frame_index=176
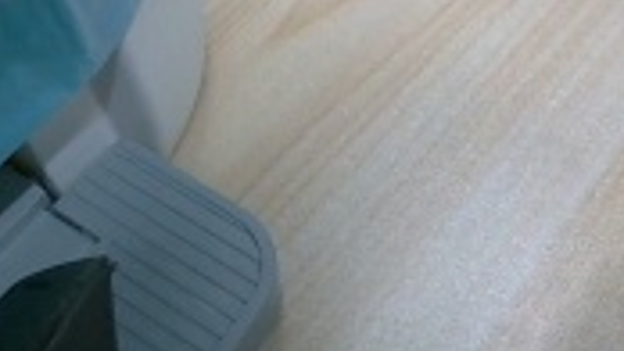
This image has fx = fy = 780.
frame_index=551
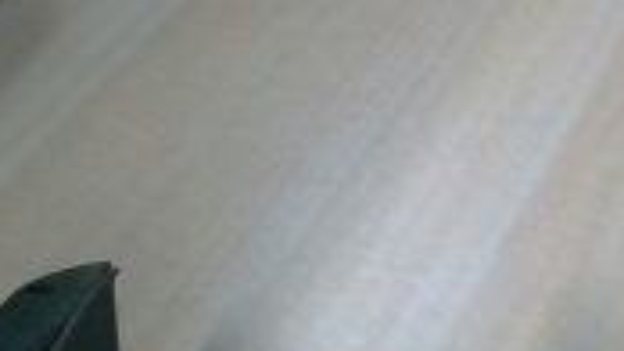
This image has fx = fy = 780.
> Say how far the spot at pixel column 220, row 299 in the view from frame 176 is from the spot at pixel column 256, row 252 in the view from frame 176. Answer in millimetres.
9 mm or so.
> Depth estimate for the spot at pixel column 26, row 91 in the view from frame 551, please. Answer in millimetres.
154 mm or so.
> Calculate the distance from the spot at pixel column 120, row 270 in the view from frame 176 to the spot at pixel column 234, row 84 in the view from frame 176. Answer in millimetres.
approx 52 mm
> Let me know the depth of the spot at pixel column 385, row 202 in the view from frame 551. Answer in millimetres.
Roughly 134 mm.
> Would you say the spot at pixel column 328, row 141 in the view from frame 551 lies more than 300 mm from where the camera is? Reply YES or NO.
NO
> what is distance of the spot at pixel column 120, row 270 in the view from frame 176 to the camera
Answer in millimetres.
About 117 mm.
